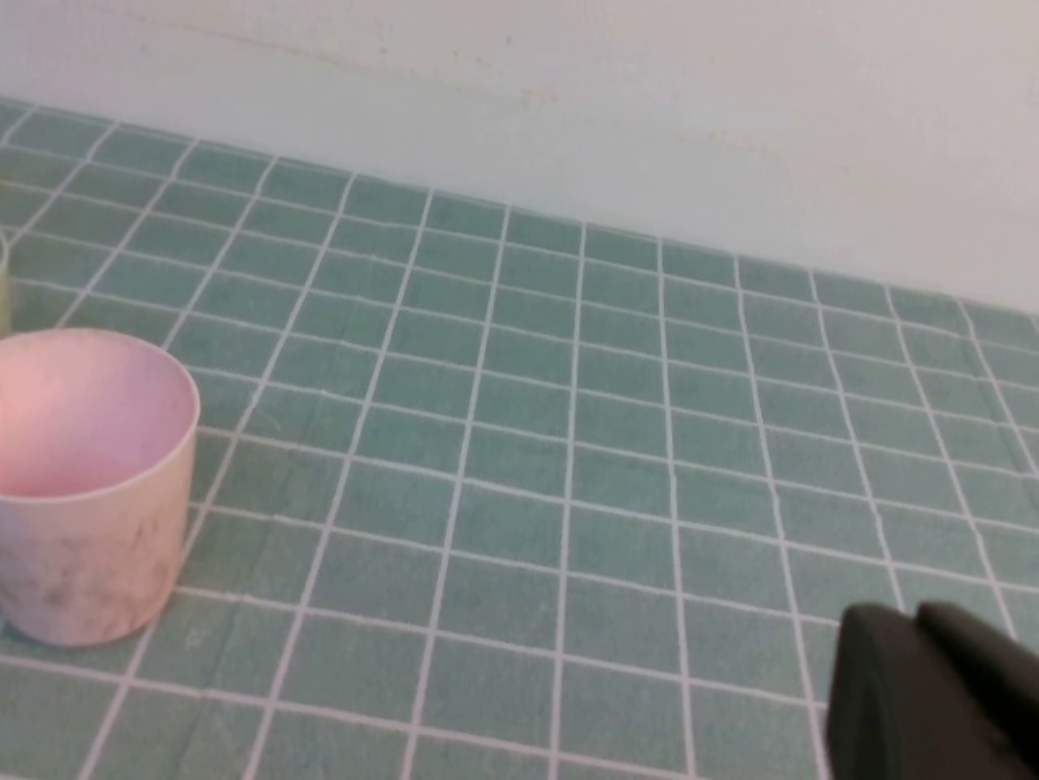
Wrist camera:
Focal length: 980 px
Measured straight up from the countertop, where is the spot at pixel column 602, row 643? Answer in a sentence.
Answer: The spot at pixel column 602, row 643 is 0.0 cm above the countertop.
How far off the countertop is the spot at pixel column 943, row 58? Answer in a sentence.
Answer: The spot at pixel column 943, row 58 is 12.7 cm above the countertop.
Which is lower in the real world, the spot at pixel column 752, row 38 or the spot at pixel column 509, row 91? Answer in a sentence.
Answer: The one that's lower is the spot at pixel column 509, row 91.
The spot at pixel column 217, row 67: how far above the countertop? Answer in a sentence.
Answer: Measured up from the countertop, the spot at pixel column 217, row 67 is at 3.9 cm.
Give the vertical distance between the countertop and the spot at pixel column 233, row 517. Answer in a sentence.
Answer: Measured up from the countertop, the spot at pixel column 233, row 517 is at 0.0 cm.
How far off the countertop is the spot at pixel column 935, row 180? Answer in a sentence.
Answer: Relative to the countertop, the height of the spot at pixel column 935, row 180 is 6.5 cm.
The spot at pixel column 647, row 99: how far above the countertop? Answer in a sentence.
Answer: Measured up from the countertop, the spot at pixel column 647, row 99 is at 7.3 cm.
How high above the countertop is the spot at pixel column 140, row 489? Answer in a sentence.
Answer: Relative to the countertop, the height of the spot at pixel column 140, row 489 is 6.4 cm.
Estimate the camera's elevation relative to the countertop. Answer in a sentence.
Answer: The camera is 28.0 cm above the countertop.
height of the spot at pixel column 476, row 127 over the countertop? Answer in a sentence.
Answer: Measured up from the countertop, the spot at pixel column 476, row 127 is at 3.8 cm.
